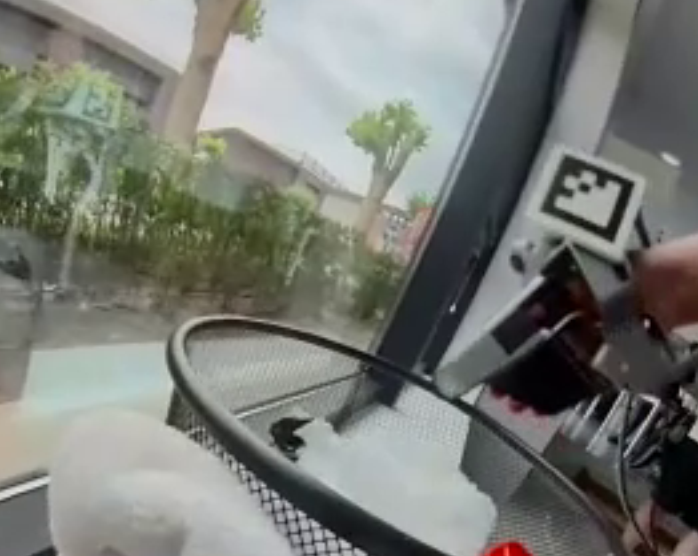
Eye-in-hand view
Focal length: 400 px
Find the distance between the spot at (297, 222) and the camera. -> 719 millimeters
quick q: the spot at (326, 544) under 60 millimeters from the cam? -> No
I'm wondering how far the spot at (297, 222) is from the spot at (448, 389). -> 500 millimeters
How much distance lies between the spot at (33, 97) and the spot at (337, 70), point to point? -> 483 millimeters
